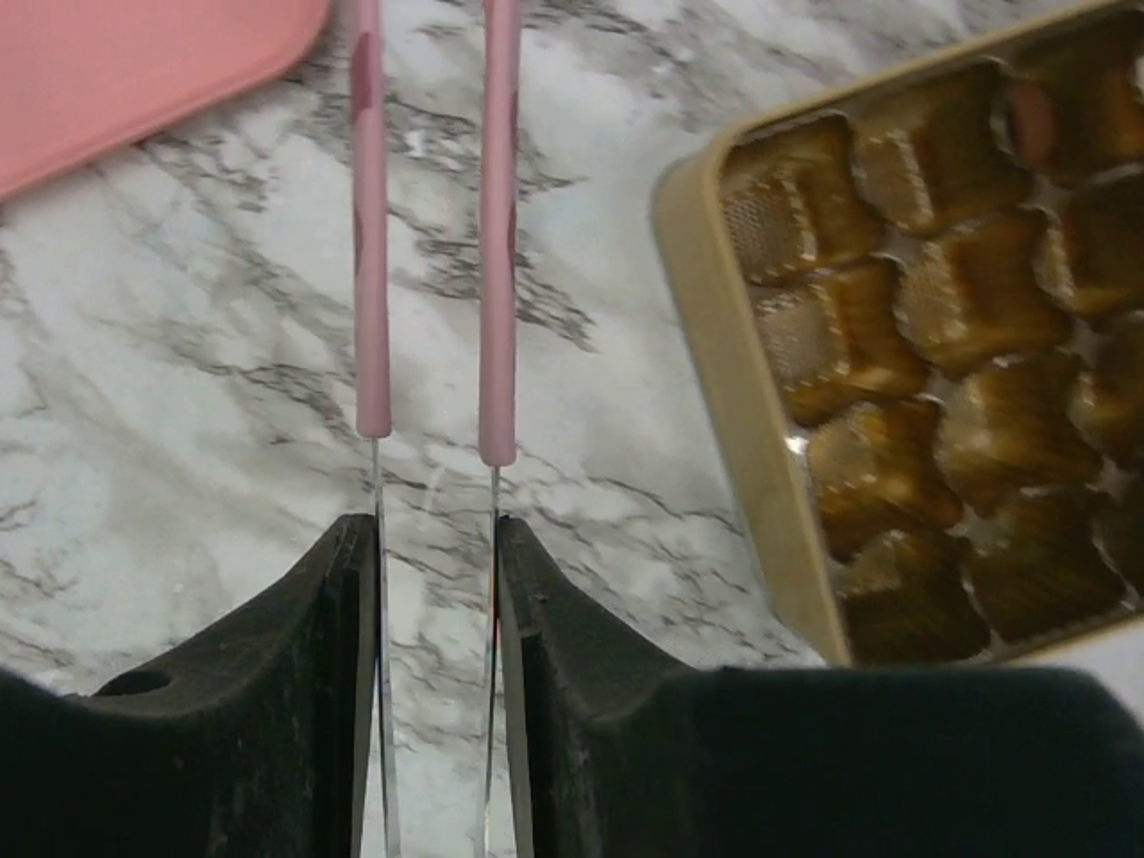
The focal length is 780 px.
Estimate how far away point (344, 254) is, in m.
0.267
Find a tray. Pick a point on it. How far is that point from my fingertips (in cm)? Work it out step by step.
Where the fingertips would meet: pixel (438, 532), depth ≈ 14.9 cm
Tray: pixel (942, 286), depth ≈ 24.8 cm
Ahead = object depth - fingertip depth = 24.8 - 14.9 = 9.9 cm
Right of the fingertips ≈ 15.9 cm
Down from the fingertips ≈ -6.6 cm
Total distance = √(ahead² + right² + down²) = √(9.9² + 15.9² + (-6.6)²) = 19.9 cm
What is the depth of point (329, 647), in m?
0.091
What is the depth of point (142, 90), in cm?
25.4
